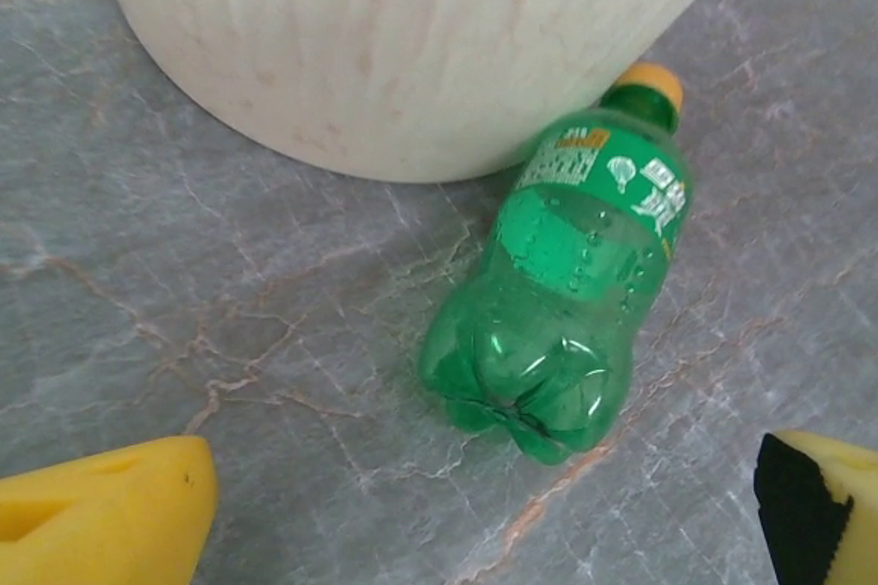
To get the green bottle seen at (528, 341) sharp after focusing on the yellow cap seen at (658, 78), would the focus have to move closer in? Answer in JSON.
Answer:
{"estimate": "yes"}
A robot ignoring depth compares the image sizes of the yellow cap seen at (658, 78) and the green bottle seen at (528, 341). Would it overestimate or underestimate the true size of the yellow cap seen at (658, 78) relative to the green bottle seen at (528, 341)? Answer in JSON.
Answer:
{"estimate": "underestimate"}
